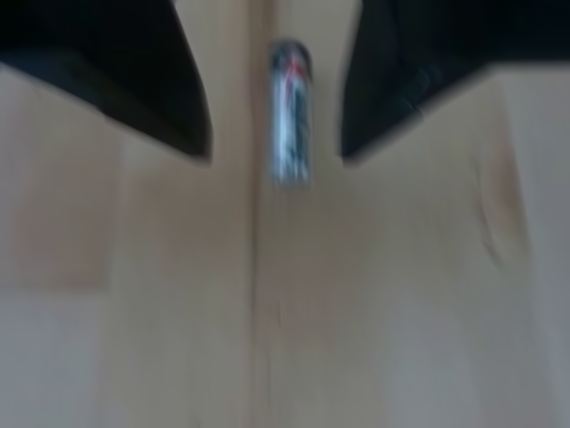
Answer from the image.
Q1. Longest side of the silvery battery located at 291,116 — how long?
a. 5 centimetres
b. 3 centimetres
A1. a

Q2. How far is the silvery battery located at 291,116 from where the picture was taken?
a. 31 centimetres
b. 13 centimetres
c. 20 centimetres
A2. b

